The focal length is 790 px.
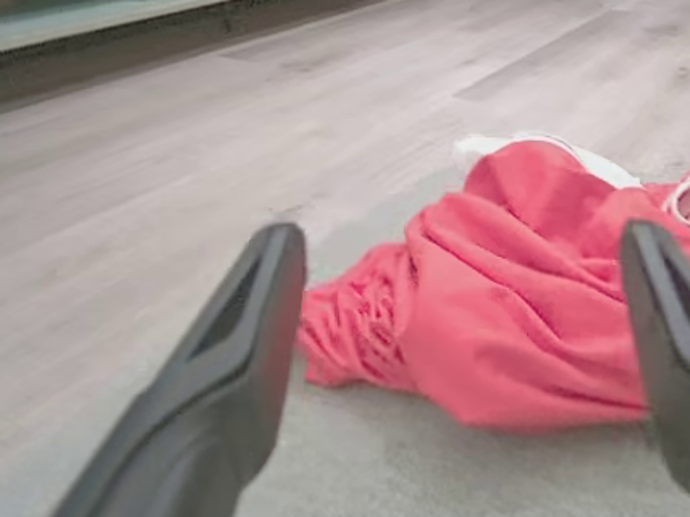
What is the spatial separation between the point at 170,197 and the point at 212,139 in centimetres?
28.5

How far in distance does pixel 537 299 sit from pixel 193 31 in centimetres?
237.8

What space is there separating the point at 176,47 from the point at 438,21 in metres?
0.841

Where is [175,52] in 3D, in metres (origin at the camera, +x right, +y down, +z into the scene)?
(-0.475, -0.586, 2.276)

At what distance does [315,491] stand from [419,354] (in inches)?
2.25

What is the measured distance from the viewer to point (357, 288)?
0.351 metres

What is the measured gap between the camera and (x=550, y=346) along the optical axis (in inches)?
10.44

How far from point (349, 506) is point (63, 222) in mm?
1184

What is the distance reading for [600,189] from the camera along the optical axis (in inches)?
13.61

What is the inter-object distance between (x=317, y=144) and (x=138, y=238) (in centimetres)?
45.4

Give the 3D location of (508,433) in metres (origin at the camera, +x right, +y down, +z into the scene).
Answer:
(0.059, 0.063, 0.283)

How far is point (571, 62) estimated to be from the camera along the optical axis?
2085 millimetres

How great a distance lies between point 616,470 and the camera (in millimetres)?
261

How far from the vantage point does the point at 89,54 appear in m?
2.300

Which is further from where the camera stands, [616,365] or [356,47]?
[356,47]

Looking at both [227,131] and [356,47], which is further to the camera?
[356,47]

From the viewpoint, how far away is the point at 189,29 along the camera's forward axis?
8.282ft

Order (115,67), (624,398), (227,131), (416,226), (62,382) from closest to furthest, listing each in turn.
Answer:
(624,398), (416,226), (62,382), (227,131), (115,67)

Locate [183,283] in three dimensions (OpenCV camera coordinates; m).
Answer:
(-0.223, 0.033, 1.163)

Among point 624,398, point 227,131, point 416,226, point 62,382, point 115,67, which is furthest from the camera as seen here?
point 115,67

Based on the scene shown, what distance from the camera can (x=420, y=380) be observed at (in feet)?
0.889

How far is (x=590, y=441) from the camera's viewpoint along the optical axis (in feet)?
0.898

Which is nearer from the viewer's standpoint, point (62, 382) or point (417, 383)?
point (417, 383)
